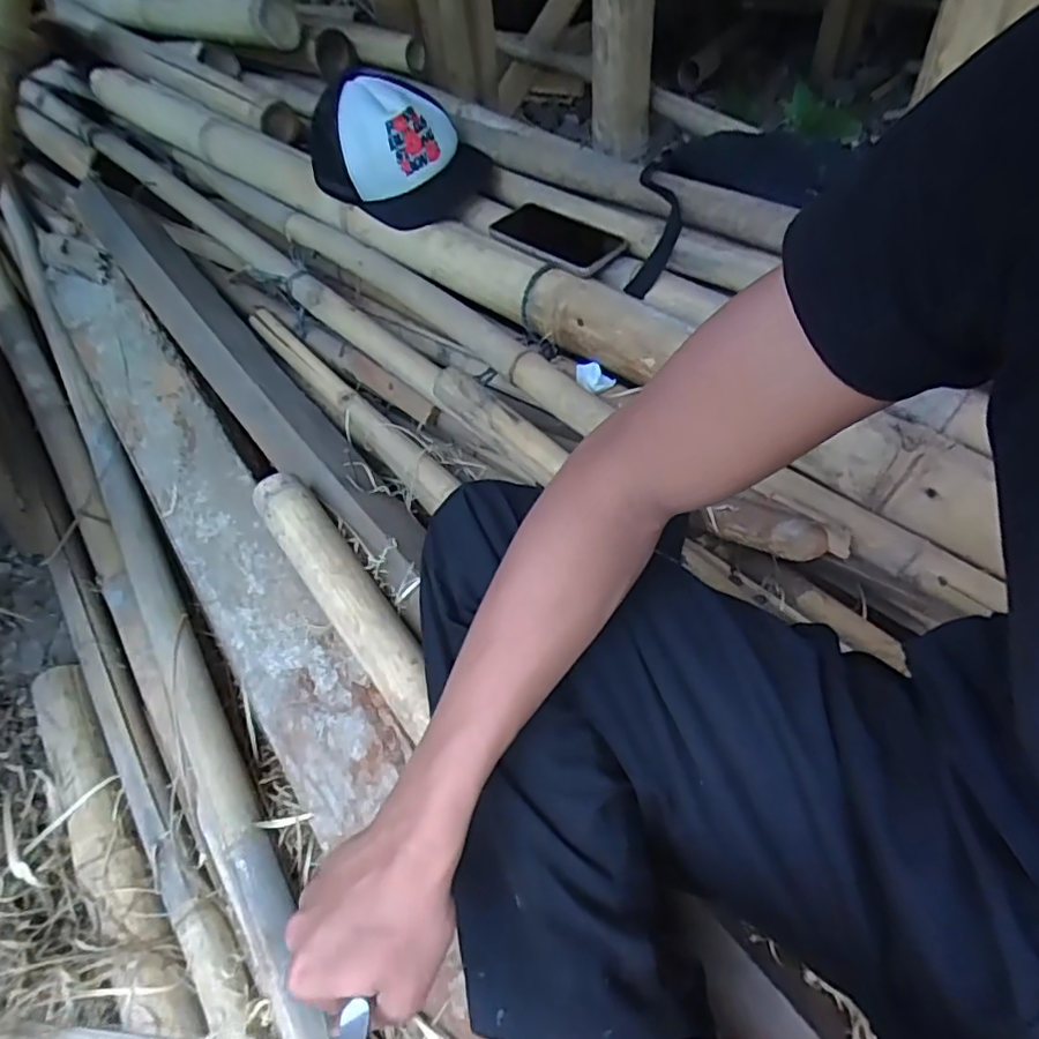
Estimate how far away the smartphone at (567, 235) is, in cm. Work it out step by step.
Opposite edges: (500, 218), (611, 262)
True size across the view ≈ 14.2 cm
Size in pixels = √((611 − 500)² + (262 − 218)²) = 119 px
Focal length ≈ 650 px
Distance = focal length × true size ÷ size in pixels = 650 × 14.2 ÷ 119 = 77.6 cm
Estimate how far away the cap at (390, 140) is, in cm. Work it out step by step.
Opposite edges: (317, 104), (487, 191)
True size across the view ≈ 25.6 cm
Size in pixels = √((487 − 317)² + (191 − 104)²) = 191 px
Distance = focal length × true size ÷ size in pixels = 650 × 25.6 ÷ 191 = 87.1 cm
